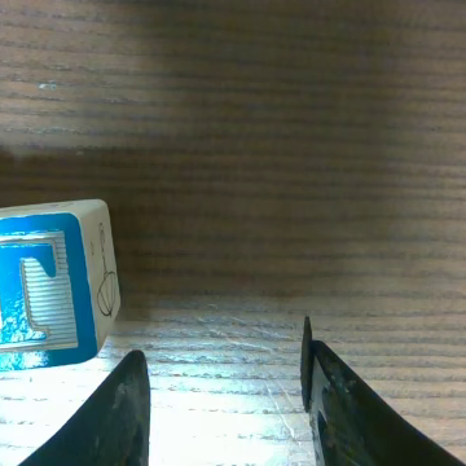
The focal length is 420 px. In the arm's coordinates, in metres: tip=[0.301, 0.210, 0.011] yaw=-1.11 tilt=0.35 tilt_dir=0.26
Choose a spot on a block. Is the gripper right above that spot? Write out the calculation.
Block: pixel (18, 260)
Spot straight below the gripper: (211, 351)
Gap right in the image ~ -0.037 m
Gap up in the image ~ 0.031 m
Image right, in the arm's axes = (cos(yaw), sin(yaw)) = (cos(-1.11), sin(-1.11)) = (0.445, -0.896)
Image up, in the arm's axes = (-sin(yaw), cos(yaw)) = (0.896, 0.445)
Move = gap right * image right + gap up * image up = -0.037 * (0.445, -0.896) + 0.031 * (0.896, 0.445) = (0.011, 0.047) m
New position = tip + move = (0.301, 0.210) + (0.011, 0.047) = (0.312, 0.257) m
Length of the move = sqrt(0.011**2 + 0.047**2) = 0.048 m
Lined up (within 0.02 m)? 0.048 >= 0.02, so no
